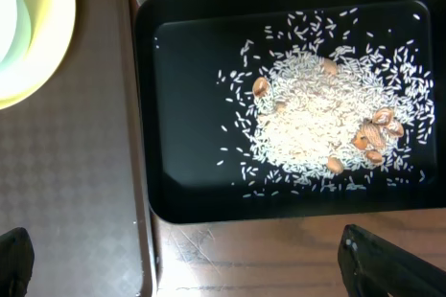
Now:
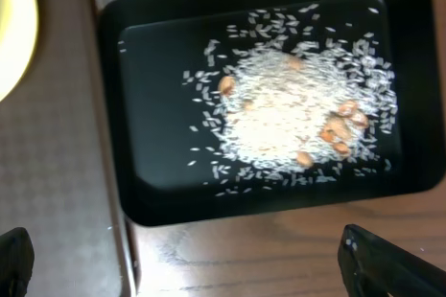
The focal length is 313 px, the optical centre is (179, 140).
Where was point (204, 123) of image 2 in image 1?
[236, 123]
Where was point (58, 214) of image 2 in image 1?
[85, 205]
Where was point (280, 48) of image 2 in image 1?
[315, 51]
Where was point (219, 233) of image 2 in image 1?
[243, 234]
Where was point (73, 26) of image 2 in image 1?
[109, 20]
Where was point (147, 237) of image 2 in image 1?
[170, 234]
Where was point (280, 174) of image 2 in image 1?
[309, 179]
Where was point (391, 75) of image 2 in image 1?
[430, 84]
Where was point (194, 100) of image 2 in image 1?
[226, 99]
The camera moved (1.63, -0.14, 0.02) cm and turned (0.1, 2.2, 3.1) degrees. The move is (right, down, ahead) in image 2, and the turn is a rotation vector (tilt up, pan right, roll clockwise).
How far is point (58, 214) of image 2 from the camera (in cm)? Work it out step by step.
Match in image 1: (85, 205)
Lens distortion: small
Without the rotation = (85, 205) rotated by (-0.1, -2.2, -3.1) degrees = (75, 212)
Parallax in x = 75 - 58 = 17 px
Pixels from centre = 75 - 179 = -104 px
Depth = (focal length * move right - pixels from centre * move ahead) / parallax = (313 * 1.63 - (-104) * 0.02) / 17 = (510.19 - (-2.08)) / 17 = 512.27 / 17 = 30.1 cm
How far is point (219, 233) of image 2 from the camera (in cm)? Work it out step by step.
Match in image 1: (243, 234)
Lens distortion: small
Without the rotation = (243, 234) rotated by (-0.1, -2.2, -3.1) degrees = (236, 231)
Parallax in x = 236 - 219 = 17 px
Pixels from centre = 236 - 179 = 57 px
Depth = (focal length * move right - pixels from centre * move ahead) / parallax = (313 * 1.63 - 57 * 0.02) / 17 = (510.19 - 1.14) / 17 = 509.05 / 17 = 29.9 cm
